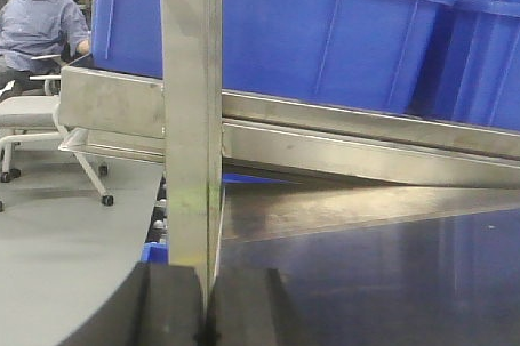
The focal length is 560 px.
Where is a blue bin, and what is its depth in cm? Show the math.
Location: (508, 67)
Opposite edges: (500, 127), (519, 5)
Size in the image = √((519 − 500)² + (127 − 5)²) = 123 px
Physical size ≈ 14.4 cm
Depth = focal length × physical size ÷ size in the image = 560 × 14.4 ÷ 123 = 65.6 cm
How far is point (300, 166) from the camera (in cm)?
63.8
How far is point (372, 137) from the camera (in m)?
0.661
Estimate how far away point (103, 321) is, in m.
0.090
